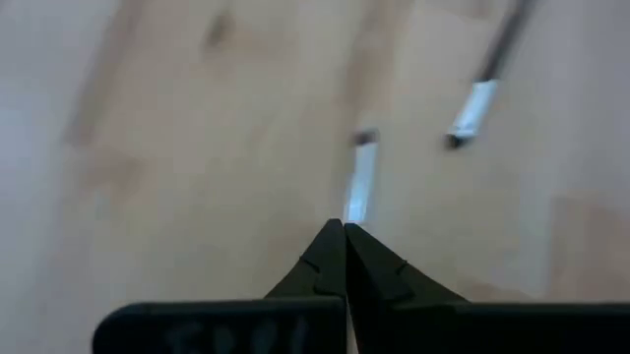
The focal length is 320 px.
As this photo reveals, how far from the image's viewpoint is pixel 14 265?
122mm

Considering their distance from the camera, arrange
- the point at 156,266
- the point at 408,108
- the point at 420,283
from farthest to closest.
the point at 408,108 > the point at 156,266 > the point at 420,283

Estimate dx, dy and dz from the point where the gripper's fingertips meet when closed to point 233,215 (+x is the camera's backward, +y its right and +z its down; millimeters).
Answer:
(-23, -45, -4)

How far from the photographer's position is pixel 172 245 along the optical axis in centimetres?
12.9

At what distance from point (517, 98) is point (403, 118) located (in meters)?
0.059

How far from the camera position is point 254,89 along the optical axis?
0.464ft

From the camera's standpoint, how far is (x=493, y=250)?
14.0 cm

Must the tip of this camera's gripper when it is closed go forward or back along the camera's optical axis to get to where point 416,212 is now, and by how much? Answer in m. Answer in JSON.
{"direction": "forward", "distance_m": 0.030}

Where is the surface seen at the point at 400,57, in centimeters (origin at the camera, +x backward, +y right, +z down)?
(-15.0, 3.9, -5.8)

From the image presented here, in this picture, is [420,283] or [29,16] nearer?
[420,283]

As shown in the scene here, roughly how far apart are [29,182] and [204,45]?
9.1 cm

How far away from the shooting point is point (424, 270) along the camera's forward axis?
136 mm

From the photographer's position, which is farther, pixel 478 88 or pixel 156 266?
pixel 478 88

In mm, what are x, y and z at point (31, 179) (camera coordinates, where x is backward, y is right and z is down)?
(-127, -116, 0)

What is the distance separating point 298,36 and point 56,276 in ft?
0.466

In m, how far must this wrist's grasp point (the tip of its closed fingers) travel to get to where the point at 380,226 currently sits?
0.033

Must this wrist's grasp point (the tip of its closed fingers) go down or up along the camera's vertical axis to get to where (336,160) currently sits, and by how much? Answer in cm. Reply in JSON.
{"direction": "up", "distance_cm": 2.7}

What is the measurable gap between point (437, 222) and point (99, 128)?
0.150 meters

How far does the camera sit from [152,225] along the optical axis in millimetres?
129

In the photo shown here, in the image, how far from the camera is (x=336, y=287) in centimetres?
6.3

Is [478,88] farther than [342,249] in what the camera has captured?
Yes

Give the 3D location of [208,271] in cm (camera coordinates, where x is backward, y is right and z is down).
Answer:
(-12.8, -4.4, 3.7)

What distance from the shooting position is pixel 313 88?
0.144 m

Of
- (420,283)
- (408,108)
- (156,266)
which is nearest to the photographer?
(420,283)

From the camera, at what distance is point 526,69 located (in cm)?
15.6

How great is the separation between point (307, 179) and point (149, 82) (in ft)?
0.266

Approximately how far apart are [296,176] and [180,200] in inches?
1.93
